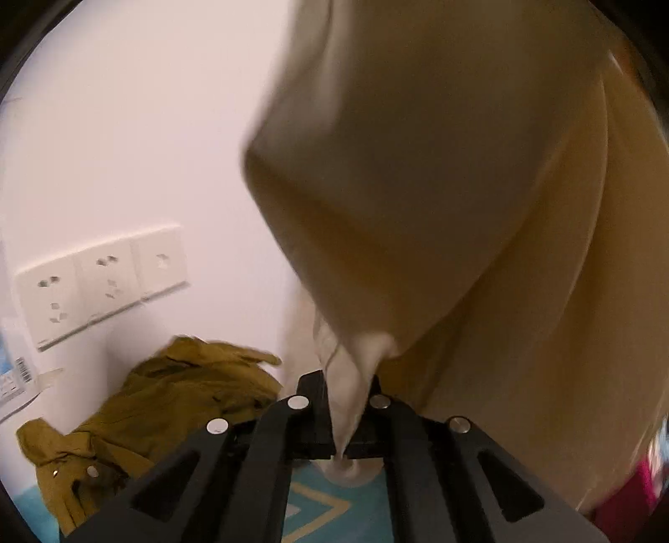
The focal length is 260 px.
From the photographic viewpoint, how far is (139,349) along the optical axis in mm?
255

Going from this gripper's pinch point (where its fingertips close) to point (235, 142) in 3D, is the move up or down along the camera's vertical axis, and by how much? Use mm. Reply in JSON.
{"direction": "up", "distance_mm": 277}

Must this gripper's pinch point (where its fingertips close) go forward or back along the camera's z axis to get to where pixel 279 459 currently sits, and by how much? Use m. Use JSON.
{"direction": "back", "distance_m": 0.077}

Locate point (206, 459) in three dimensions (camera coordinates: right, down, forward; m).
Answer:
(-0.034, 0.046, 0.050)

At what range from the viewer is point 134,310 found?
0.25 m

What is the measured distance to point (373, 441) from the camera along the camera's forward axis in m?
0.07

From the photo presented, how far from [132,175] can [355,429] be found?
34.0 centimetres

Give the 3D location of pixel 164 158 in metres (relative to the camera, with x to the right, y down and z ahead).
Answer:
(-0.223, -0.168, 0.254)

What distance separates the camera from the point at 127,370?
0.24 m

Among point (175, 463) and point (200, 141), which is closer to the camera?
point (175, 463)

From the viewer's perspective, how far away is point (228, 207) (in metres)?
0.38

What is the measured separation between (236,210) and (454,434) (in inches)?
16.75

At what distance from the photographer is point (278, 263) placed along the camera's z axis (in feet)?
1.72

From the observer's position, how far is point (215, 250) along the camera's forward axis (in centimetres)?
36.8

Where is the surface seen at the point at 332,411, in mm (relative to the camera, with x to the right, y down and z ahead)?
(-1, 42, 79)

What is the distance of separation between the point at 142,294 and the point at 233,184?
0.23m

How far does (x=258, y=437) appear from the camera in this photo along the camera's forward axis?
61 millimetres

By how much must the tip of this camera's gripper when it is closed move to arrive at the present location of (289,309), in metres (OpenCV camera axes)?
(-0.101, 0.018, 0.444)

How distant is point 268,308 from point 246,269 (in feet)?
0.34

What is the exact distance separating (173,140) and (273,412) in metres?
0.36

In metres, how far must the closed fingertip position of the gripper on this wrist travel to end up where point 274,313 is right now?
0.42

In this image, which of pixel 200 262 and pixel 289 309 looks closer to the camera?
pixel 200 262

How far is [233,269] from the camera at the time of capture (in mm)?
410

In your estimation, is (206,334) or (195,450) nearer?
(195,450)

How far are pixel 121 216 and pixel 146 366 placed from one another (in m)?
0.19

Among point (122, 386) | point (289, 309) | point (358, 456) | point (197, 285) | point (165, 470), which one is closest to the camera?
point (165, 470)

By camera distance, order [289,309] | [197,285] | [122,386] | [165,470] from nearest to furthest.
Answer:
[165,470], [122,386], [197,285], [289,309]
